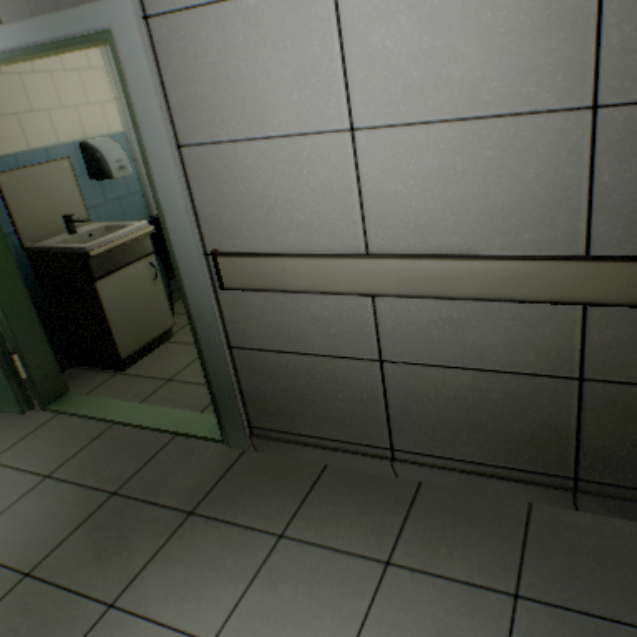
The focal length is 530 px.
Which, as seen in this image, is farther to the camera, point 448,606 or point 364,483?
point 364,483

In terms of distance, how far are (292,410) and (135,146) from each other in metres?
3.12

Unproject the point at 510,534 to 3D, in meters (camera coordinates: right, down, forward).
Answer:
(0.80, 0.89, 2.15)

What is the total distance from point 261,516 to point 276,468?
12.7 inches

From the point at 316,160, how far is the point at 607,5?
1.07 meters

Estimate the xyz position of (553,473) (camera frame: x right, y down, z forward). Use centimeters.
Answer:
(100, 66, 219)

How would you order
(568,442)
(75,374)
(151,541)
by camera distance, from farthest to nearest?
(75,374) > (151,541) > (568,442)

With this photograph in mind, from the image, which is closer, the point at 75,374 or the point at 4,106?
the point at 4,106

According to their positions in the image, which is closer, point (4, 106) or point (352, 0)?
point (352, 0)

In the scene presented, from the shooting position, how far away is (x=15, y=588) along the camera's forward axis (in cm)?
240

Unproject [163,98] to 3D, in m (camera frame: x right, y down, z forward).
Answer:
(-0.63, -0.91, 2.24)

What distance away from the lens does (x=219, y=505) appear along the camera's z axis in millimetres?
2628

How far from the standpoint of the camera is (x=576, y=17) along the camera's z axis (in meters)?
1.47

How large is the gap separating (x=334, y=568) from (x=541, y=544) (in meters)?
0.84

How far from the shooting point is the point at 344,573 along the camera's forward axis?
2.14 metres

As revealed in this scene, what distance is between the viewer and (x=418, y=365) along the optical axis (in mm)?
2255

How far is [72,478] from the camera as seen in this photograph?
302 centimetres

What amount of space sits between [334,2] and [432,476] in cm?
200

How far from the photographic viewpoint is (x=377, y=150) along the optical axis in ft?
6.30

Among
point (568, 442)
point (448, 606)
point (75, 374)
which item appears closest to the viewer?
point (448, 606)

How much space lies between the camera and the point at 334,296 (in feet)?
7.51

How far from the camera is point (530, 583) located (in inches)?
76.7

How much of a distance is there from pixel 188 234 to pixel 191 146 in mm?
394
